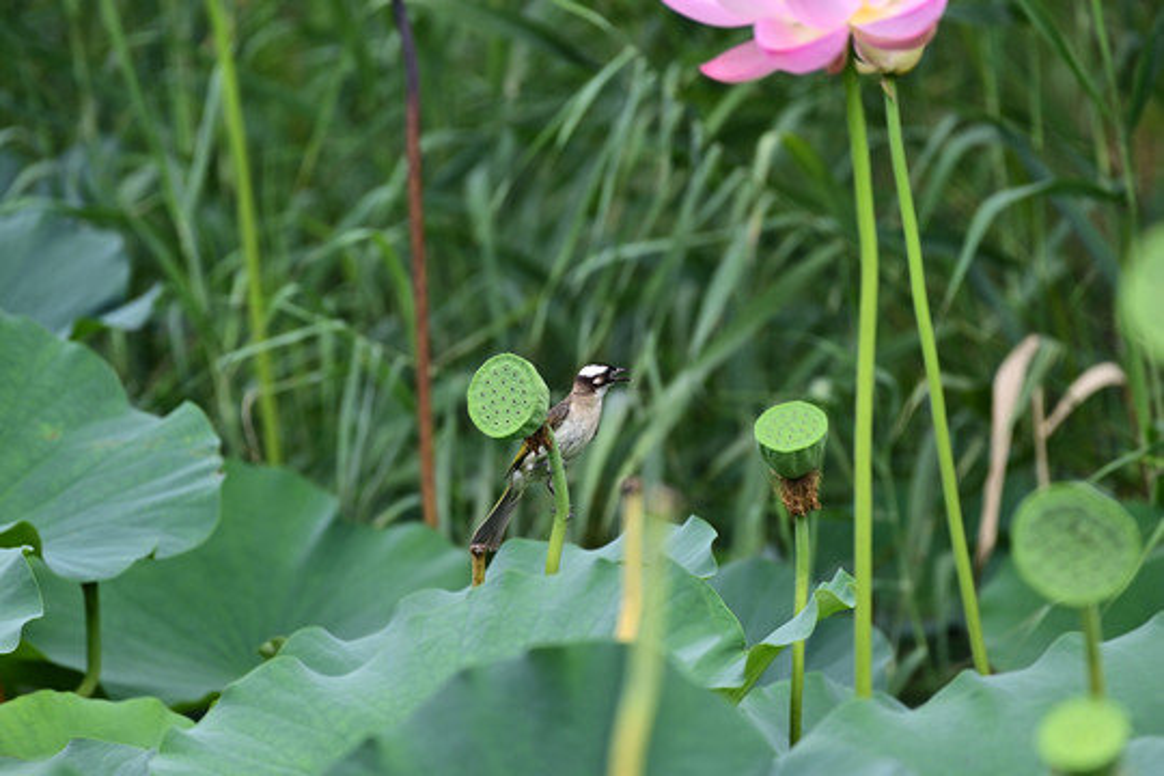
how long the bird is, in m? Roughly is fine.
0.2 metres.
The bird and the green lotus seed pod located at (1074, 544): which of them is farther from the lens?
Farther: the bird
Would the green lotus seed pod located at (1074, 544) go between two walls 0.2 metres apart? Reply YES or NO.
YES
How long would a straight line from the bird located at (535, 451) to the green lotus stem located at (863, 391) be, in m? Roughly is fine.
It comes to 0.3 metres.
